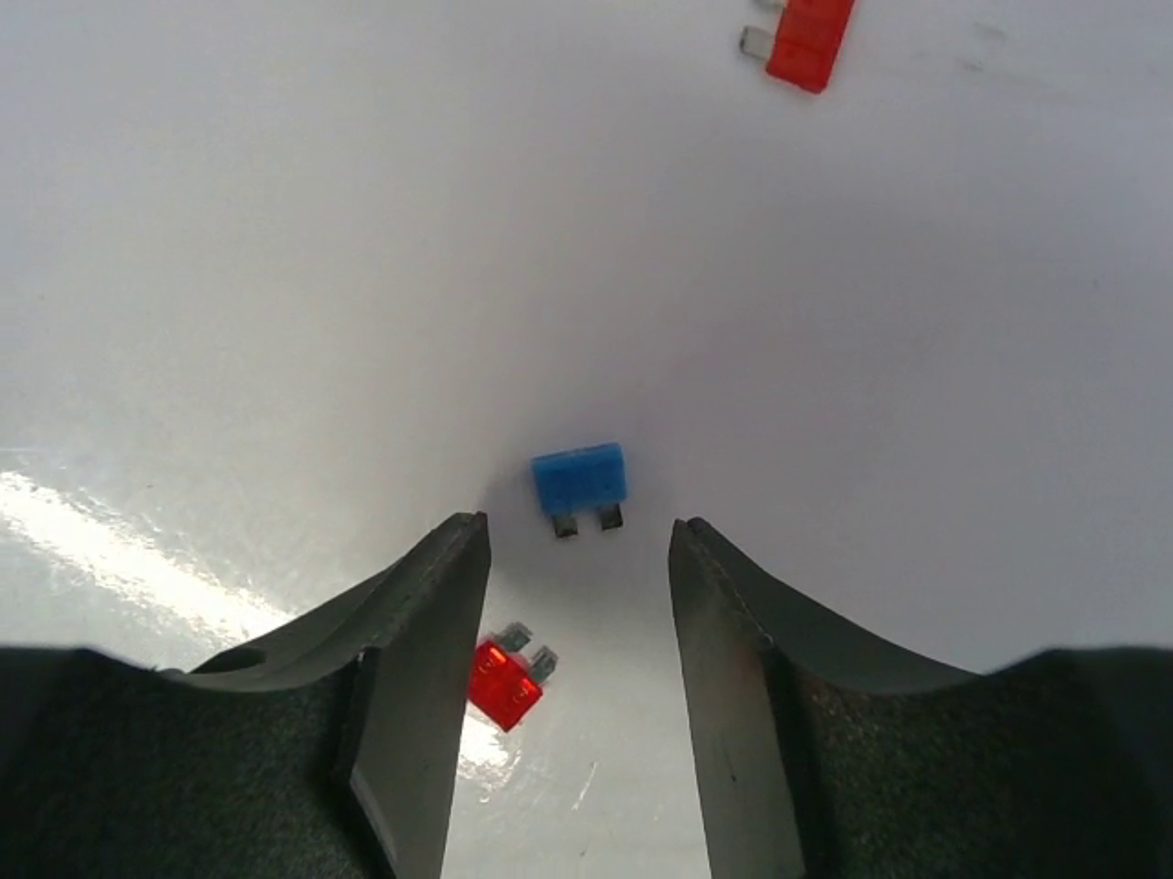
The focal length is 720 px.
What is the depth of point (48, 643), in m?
0.155
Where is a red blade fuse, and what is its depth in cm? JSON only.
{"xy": [800, 54], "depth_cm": 14.1}
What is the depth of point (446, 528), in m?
0.130
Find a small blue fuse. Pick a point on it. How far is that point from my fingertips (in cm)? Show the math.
Where the fingertips would meet: at (564, 531), depth ~ 14.9 cm
Small blue fuse: at (576, 480), depth ~ 15.2 cm
Ahead = object depth - fingertip depth = 15.2 - 14.9 = 0.3 cm
Right of the fingertips ~ 0.2 cm
Down from the fingertips ~ -1.0 cm
Straight-line distance = sqrt(ahead**2 + right**2 + down**2) = sqrt(0.3**2 + 0.2**2 + (-1.0)**2) = 1.1 cm
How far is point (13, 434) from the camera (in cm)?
14.2
